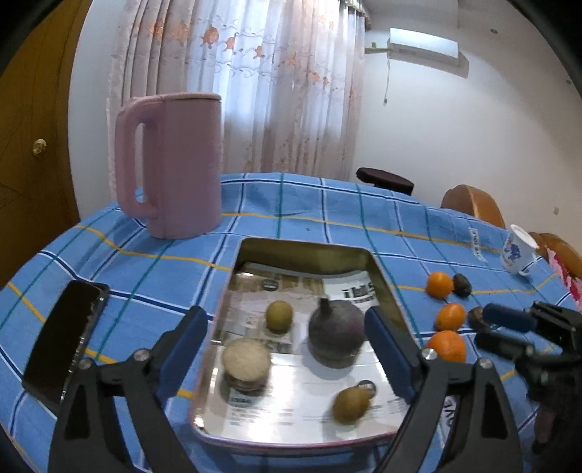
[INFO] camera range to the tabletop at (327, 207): 406mm.
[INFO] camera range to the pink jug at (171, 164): 257mm.
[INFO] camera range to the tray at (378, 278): 215mm.
